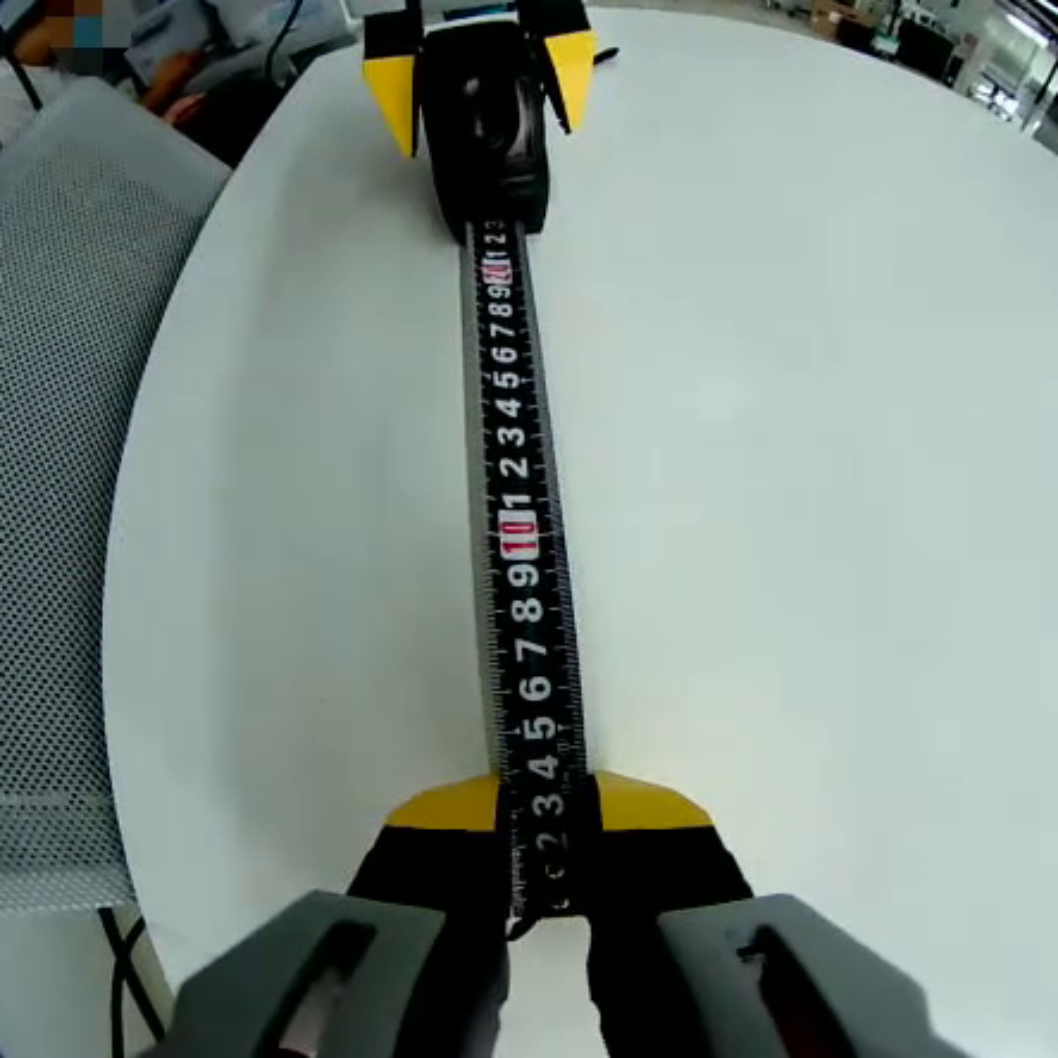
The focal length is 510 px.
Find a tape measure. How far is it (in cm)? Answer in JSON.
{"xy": [549, 804], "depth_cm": 10.9}
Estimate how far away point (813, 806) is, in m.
0.12
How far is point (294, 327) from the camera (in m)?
0.17
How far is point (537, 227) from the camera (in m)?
0.17
